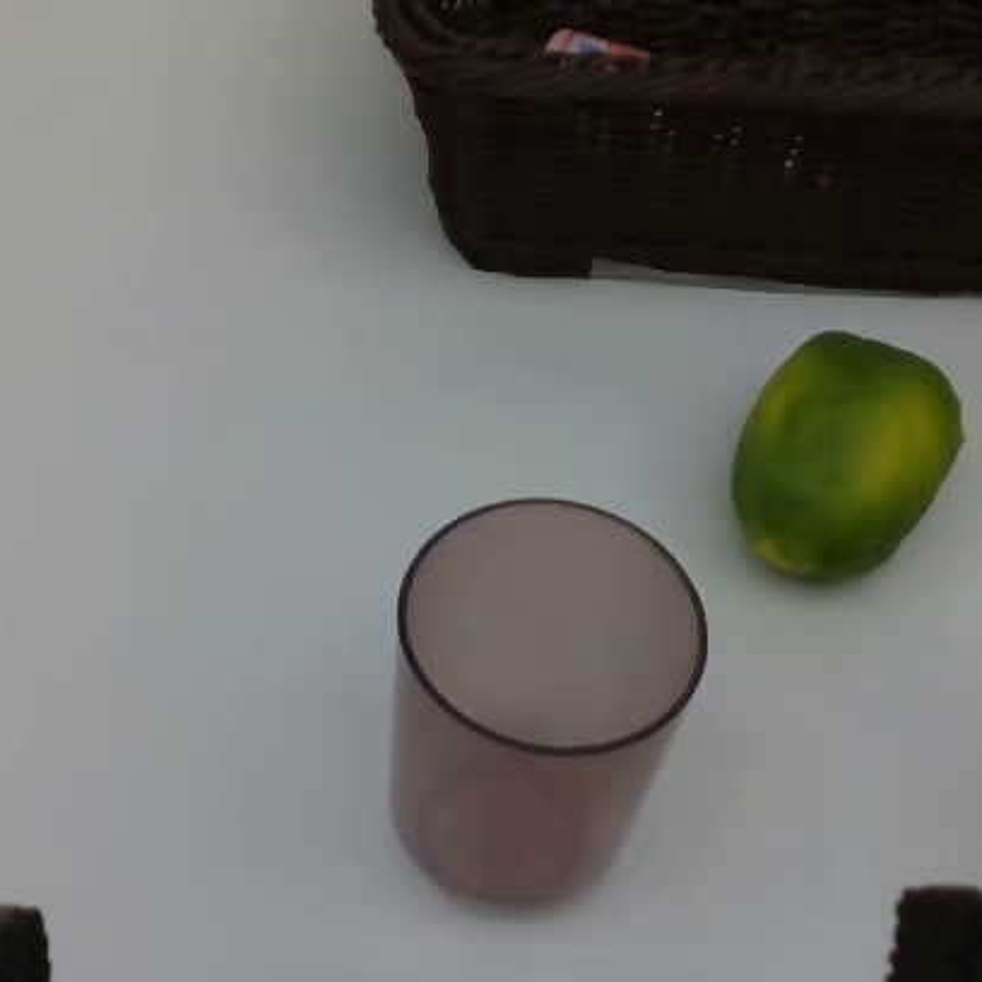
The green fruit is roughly 0.059 m across.
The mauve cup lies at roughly 0.371 m from the camera.
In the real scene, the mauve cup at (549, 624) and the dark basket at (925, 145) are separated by 0.226 m, point to point.
